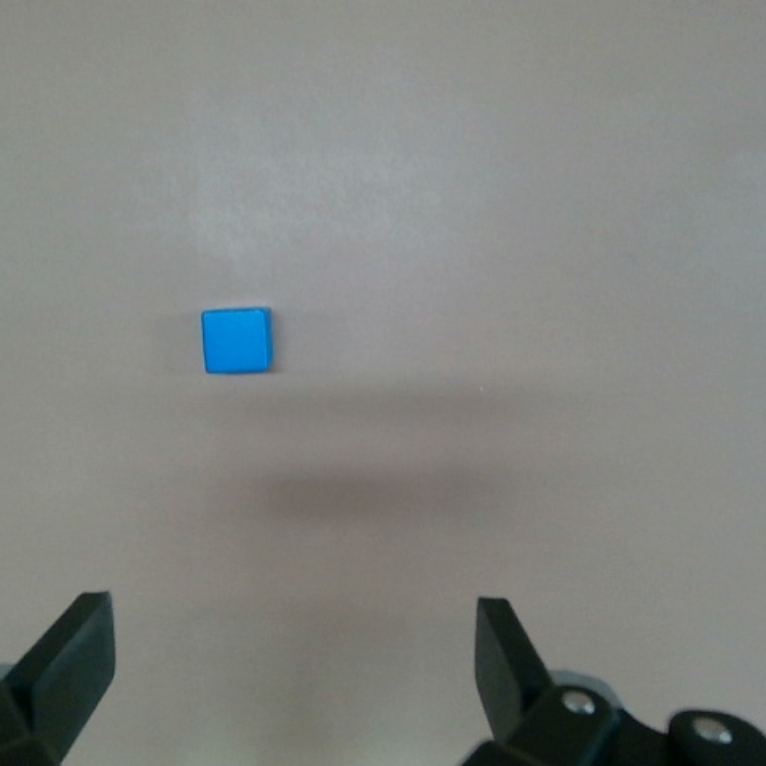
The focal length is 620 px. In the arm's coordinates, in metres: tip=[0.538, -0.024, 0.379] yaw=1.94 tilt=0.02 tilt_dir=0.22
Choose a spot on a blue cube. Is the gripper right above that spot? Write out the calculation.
Blue cube: at (235, 334)
Spot straight below the gripper: (325, 392)
Error right in the image ≈ -0.069 m
Error up in the image ≈ 0.055 m
Image right, in the arm's axes = (cos(yaw), sin(yaw)) = (cos(1.94), sin(1.94)) = (-0.361, 0.933)
Image up, in the arm's axes = (-sin(yaw), cos(yaw)) = (-0.933, -0.361)
Move = error right · image right + error up · image up = -0.069 · (-0.361, 0.933) + 0.055 · (-0.933, -0.361) = (-0.026, -0.084) m
Target = tip + move = (0.538, -0.024) + (-0.026, -0.084) = (0.512, -0.108) m
Length of the move = √((-0.026)² + (-0.084)²) = 0.088 m
Lined up (within 0.02 m)? 0.088 ≥ 0.02, so no
